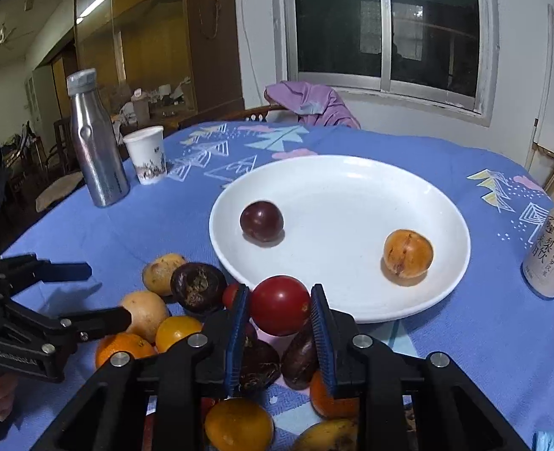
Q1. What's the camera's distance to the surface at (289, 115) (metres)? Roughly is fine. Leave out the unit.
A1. 1.26

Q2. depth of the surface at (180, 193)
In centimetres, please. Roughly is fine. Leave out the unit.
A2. 37

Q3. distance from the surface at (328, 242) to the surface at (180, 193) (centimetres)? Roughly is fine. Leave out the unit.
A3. 23

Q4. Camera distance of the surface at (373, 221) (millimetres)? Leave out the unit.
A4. 272

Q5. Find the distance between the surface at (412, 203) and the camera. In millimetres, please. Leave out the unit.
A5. 283

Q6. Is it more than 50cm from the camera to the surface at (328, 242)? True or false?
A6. False

